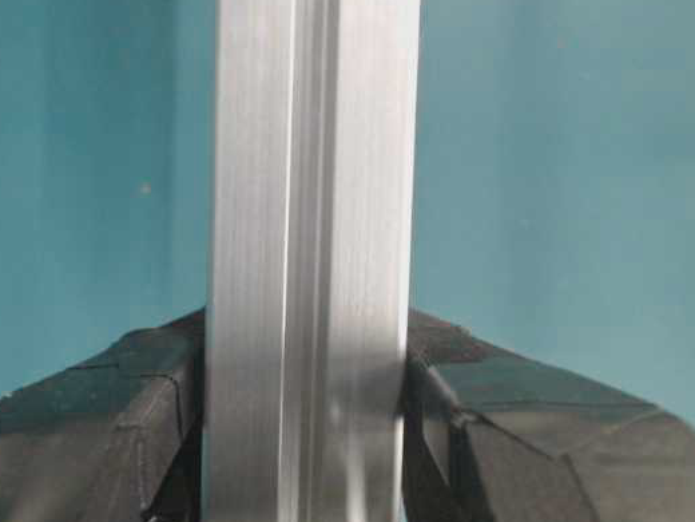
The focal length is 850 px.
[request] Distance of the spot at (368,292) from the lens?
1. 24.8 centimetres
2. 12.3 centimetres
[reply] 2
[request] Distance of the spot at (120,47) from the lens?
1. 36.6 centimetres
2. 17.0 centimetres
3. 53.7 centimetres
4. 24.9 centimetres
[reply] 1
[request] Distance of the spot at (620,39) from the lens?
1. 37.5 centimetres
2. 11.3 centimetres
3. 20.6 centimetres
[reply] 1
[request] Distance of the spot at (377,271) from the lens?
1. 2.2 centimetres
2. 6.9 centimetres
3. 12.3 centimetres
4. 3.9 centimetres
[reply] 3
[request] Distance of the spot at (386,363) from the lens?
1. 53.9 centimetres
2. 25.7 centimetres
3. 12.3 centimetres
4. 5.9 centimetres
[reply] 3
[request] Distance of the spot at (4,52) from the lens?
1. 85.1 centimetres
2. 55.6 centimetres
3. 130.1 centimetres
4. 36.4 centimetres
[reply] 4
